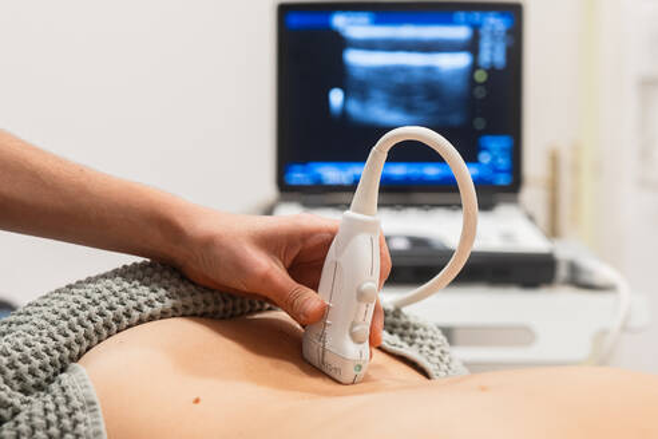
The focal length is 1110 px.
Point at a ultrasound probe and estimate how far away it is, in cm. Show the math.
Position in the image: (364, 262)
Endpoints: (321, 370), (439, 134)
Apparent span = √((439 - 321)² + (370 - 134)²) = 264 px
Real span ≈ 18.5 cm
Depth = focal length · real span / apparent span = 1110 · 18.5 / 264 = 77.8 cm
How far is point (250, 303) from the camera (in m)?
0.862
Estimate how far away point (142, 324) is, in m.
0.773
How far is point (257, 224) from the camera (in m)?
0.848
